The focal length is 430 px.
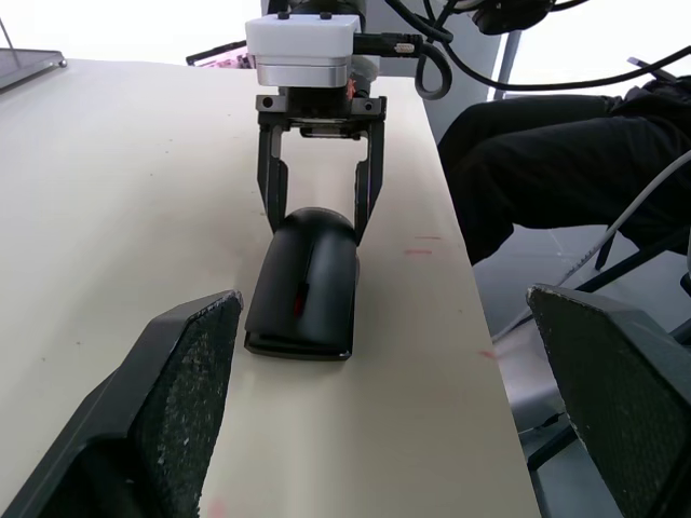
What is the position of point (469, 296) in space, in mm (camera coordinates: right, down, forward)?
(79, 22, 272)

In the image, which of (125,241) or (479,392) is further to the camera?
(125,241)

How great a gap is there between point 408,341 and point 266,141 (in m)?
0.145

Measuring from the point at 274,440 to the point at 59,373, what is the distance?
119 mm

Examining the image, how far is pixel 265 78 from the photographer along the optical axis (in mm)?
187

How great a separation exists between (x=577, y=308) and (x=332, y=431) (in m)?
0.139

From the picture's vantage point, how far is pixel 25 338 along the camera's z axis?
23.2 centimetres

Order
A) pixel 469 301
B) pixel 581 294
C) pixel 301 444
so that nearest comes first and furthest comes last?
pixel 581 294 → pixel 301 444 → pixel 469 301

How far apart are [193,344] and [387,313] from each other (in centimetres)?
19.0

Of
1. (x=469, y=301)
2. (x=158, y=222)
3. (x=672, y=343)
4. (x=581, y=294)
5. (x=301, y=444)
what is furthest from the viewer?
(x=158, y=222)

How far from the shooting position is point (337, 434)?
0.192m

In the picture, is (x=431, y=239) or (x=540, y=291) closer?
(x=540, y=291)

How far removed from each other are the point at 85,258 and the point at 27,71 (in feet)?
1.571

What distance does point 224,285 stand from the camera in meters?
0.272

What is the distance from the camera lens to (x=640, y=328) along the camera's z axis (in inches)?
2.77

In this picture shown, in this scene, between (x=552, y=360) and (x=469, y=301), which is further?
(x=469, y=301)

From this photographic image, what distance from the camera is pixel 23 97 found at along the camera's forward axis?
1.861ft

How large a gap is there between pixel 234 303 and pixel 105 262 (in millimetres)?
231

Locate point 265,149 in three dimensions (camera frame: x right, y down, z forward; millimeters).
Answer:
(-49, -68, 258)

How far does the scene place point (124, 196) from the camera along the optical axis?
1.180ft

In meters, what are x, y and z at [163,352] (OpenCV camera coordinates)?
(-0.029, 0.014, 0.067)

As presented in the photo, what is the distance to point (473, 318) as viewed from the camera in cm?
25.5

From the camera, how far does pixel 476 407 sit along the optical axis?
20.6 cm
